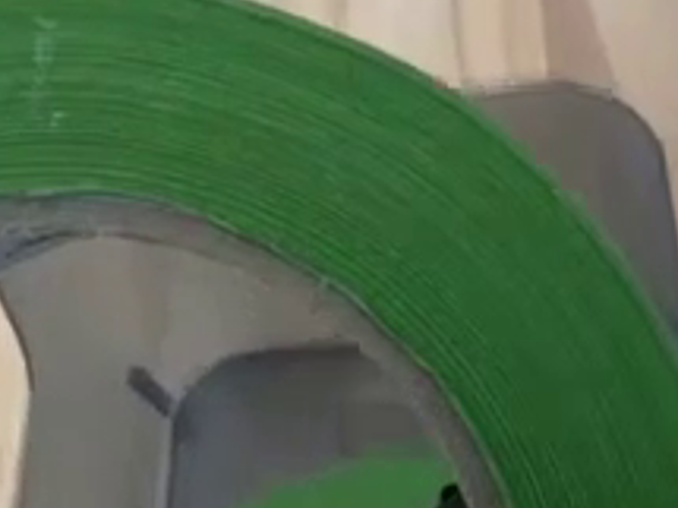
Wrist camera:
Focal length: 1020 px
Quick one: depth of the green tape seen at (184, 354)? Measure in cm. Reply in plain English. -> The green tape seen at (184, 354) sits 28.3 cm from the camera.
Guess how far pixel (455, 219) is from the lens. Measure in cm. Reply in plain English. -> Pixel (455, 219) has a depth from the camera of 8.0 cm.
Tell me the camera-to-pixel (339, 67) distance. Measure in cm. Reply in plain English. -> From the viewpoint of this photo, pixel (339, 67) is 8.2 cm away.
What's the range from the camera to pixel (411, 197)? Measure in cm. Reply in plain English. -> The distance from the camera to pixel (411, 197) is 8.1 cm.
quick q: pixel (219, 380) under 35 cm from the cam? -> Yes.
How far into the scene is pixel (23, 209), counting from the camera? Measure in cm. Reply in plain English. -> Along the camera's viewing axis, pixel (23, 209) is 8.6 cm out.
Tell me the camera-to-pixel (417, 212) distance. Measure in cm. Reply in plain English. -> From where the picture was taken, pixel (417, 212) is about 8.1 cm away.
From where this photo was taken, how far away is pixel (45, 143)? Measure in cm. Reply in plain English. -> The distance from the camera to pixel (45, 143) is 8.6 cm.
